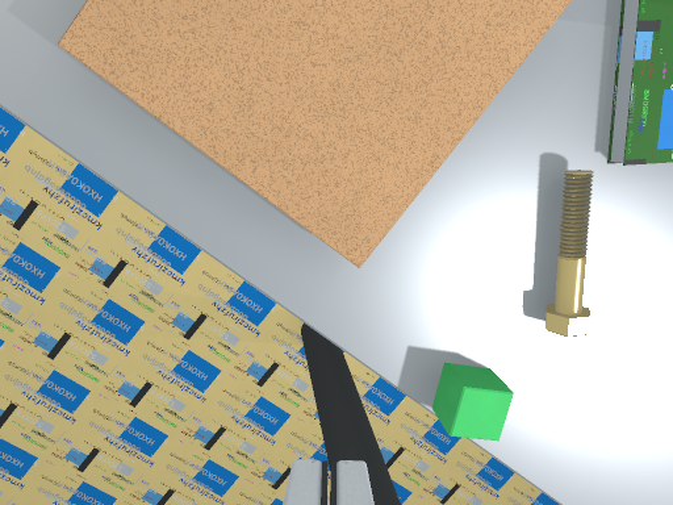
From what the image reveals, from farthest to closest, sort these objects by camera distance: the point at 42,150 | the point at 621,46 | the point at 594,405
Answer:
the point at 42,150 → the point at 594,405 → the point at 621,46

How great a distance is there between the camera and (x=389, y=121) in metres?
0.30

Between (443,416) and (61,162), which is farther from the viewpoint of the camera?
(61,162)

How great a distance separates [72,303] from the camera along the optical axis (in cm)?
124.2

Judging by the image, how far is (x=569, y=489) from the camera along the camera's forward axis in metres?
0.45

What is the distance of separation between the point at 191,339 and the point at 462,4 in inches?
46.49

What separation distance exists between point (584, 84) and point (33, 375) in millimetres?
1392

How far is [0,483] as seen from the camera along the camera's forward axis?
1.33 metres

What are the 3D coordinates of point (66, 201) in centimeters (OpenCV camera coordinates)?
(-64.5, -12.1, 118.2)

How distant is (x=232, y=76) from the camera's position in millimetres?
283

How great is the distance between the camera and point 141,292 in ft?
4.14

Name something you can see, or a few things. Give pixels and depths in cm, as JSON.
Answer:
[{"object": "block", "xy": [472, 401], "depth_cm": 36.2}, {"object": "box", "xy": [316, 91], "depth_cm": 29.2}, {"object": "bolt", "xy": [572, 259], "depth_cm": 36.6}]

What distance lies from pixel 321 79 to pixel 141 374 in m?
1.22

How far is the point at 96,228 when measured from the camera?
3.961 ft

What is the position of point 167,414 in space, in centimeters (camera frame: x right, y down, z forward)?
(-46.2, 44.4, 135.4)

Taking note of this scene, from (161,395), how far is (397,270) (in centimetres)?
115.7

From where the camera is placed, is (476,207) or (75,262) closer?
(476,207)

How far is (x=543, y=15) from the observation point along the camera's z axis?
11.86 inches
